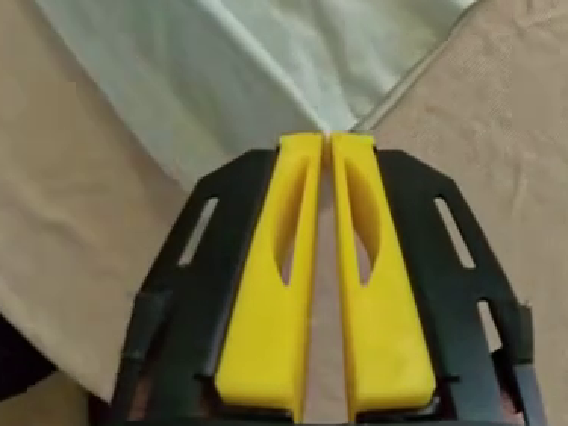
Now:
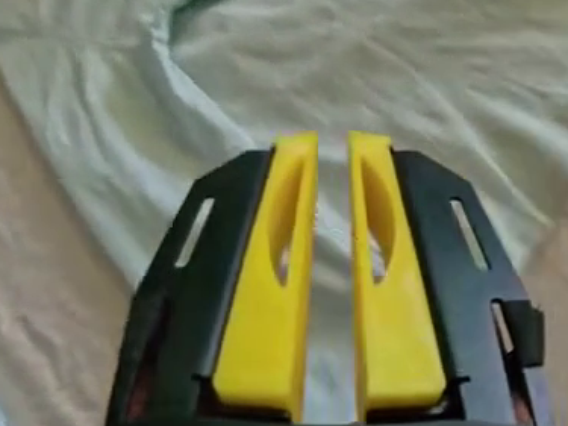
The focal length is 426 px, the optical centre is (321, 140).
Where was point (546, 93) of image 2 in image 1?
out of view
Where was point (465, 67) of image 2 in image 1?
out of view
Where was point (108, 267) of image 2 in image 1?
[72, 19]
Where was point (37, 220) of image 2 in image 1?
out of view
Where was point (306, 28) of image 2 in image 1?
out of view
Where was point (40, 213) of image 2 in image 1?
out of view
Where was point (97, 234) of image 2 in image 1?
out of view
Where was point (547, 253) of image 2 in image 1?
out of view
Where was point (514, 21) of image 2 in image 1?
out of view
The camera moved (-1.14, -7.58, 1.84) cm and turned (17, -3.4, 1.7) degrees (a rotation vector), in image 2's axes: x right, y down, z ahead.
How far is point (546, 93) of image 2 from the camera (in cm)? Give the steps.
In image 1: out of view, so can't triangulate
Depth by eye ~ 23.5 cm
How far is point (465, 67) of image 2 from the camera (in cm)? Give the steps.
In image 1: out of view, so can't triangulate
Depth by eye ~ 24.5 cm
